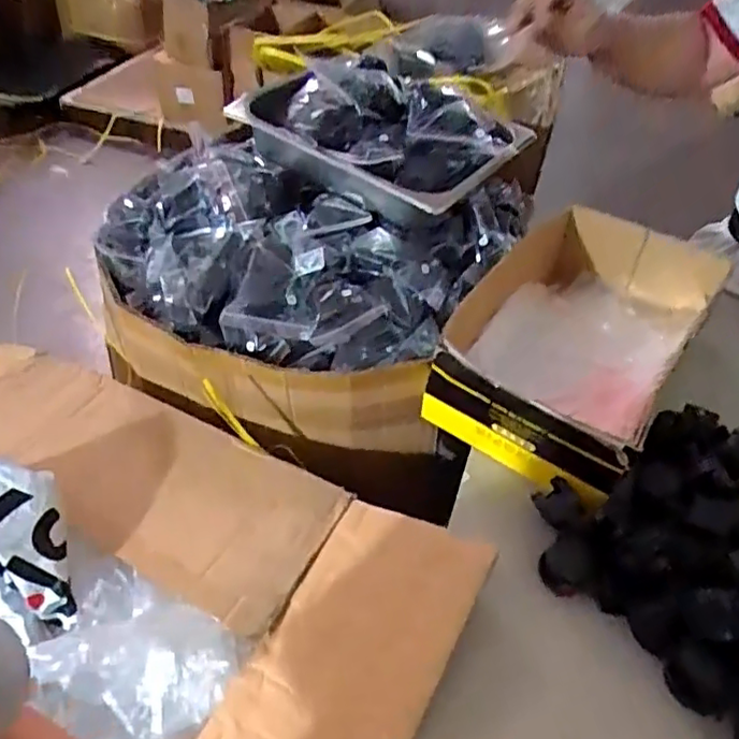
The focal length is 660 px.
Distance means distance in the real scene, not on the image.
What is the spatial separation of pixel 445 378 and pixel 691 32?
618 millimetres

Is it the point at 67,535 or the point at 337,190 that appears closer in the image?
the point at 67,535

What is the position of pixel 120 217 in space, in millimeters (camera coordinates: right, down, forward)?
(-310, -189, 827)

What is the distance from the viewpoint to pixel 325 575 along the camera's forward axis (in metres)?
0.609

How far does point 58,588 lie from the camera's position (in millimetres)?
598

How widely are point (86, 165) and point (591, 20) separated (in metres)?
2.367

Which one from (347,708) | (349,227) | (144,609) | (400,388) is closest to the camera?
(347,708)

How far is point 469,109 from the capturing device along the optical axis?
84.2 centimetres

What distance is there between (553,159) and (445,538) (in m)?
1.533

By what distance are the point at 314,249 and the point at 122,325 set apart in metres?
0.254

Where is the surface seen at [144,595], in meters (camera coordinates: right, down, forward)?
(-0.210, 0.211, 0.619)

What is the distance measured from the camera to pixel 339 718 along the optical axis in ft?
1.677

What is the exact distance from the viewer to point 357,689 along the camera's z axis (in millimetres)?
522

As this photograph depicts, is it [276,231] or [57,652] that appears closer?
[57,652]

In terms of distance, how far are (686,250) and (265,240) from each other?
1.711 feet

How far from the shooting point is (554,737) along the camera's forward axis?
18.20 inches

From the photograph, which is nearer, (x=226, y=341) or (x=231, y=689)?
(x=231, y=689)

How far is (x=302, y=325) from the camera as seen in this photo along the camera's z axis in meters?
0.715

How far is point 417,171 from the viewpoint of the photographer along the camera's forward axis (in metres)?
0.811

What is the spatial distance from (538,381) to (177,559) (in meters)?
0.408

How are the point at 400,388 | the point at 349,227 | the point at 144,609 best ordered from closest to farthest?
the point at 144,609 < the point at 400,388 < the point at 349,227

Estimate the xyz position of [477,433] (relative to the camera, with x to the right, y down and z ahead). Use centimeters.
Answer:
(10.9, 6.4, 66.7)

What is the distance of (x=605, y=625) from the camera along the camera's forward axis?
1.840ft
